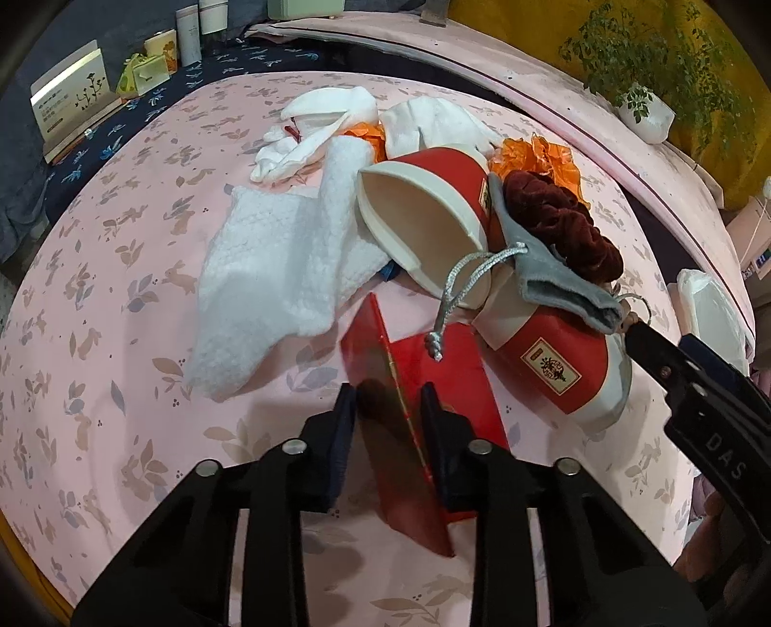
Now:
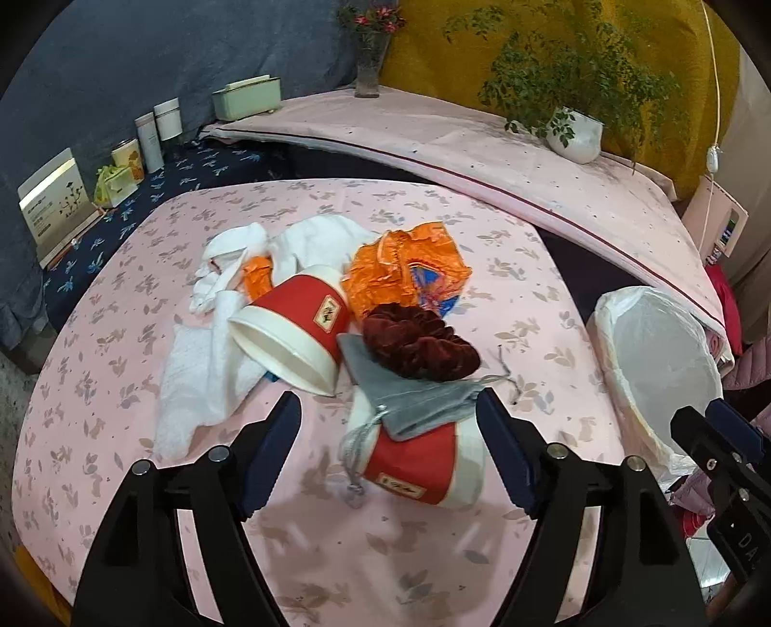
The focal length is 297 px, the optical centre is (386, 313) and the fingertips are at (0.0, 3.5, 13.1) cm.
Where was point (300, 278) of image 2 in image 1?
[446, 149]
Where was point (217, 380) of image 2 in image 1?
[325, 262]
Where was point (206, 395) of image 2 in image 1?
[291, 289]
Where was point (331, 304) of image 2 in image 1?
[486, 188]
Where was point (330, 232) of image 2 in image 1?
[458, 118]
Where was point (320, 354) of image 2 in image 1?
[481, 237]
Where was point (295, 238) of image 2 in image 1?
[421, 111]
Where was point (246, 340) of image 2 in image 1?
[374, 207]
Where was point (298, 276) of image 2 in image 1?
[440, 148]
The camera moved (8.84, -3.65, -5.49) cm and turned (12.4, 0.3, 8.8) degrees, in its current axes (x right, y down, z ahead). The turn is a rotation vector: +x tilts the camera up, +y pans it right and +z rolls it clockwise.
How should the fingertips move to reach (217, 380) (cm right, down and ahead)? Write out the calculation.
In image 1: (325, 262)
Lens distortion: too large to triangulate
Estimated depth ≈ 17.5 cm
Right of the camera ≈ -11.5 cm
Down from the camera ≈ 4.6 cm
Offset = (right, down, depth) − fingertips = (-11.5, 4.6, 17.5) − (0.0, 3.5, 13.1) = (-11.5, 1.1, 4.4) cm
Is that point where the fingertips would close? no
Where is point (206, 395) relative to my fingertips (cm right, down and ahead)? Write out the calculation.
In image 1: (291, 289)
Lens distortion: too large to triangulate
Estimated depth ≈ 17.7 cm
Right of the camera ≈ -12.8 cm
Down from the camera ≈ 5.9 cm
Offset = (right, down, depth) − fingertips = (-12.8, 5.9, 17.7) − (0.0, 3.5, 13.1) = (-12.8, 2.4, 4.6) cm
Is that point where the fingertips would close? no
